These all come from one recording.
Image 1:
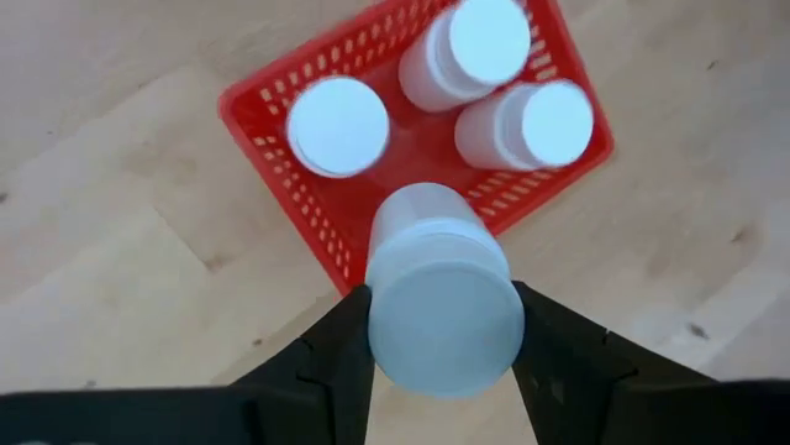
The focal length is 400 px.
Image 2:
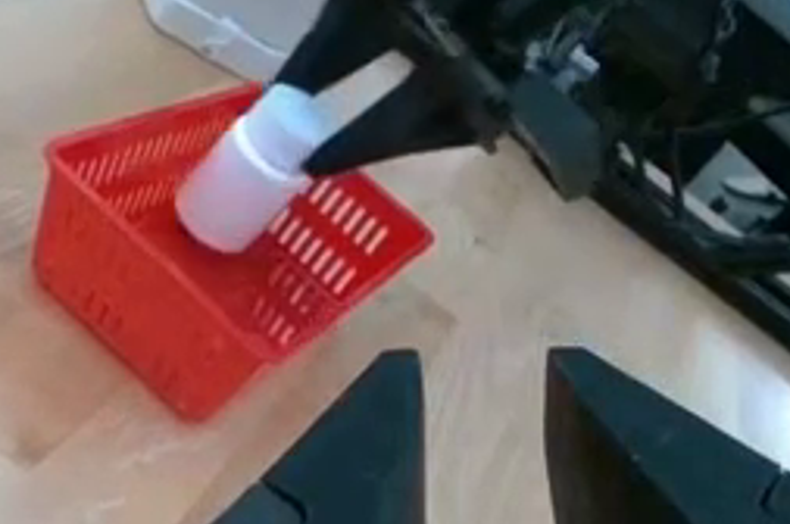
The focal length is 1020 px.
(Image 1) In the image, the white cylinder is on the right.
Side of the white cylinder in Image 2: left.
